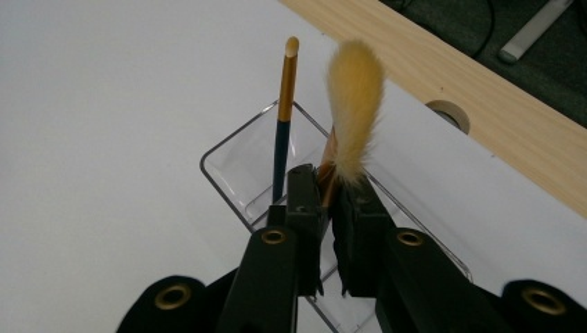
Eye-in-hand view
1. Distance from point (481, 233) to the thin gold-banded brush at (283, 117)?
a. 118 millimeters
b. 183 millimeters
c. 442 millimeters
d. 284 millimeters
b
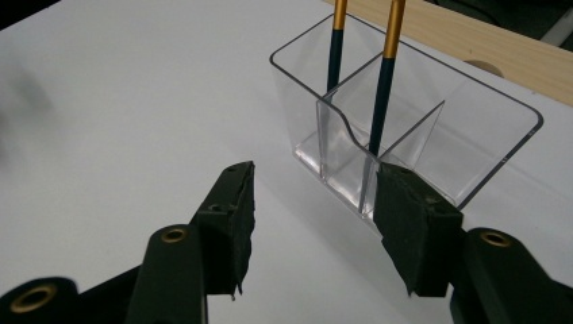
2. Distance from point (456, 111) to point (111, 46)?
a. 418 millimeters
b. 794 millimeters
a
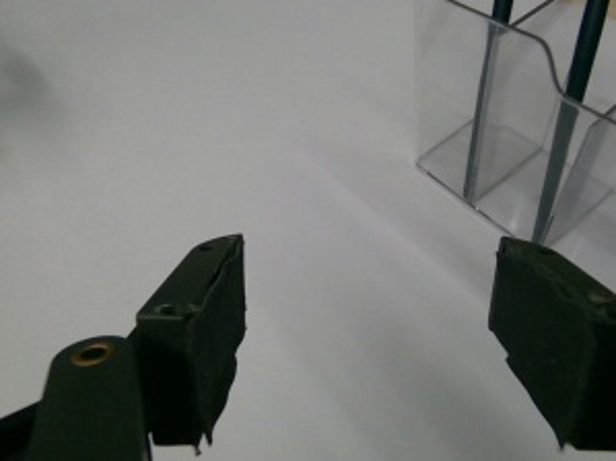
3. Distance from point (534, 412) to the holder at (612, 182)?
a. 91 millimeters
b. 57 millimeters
a
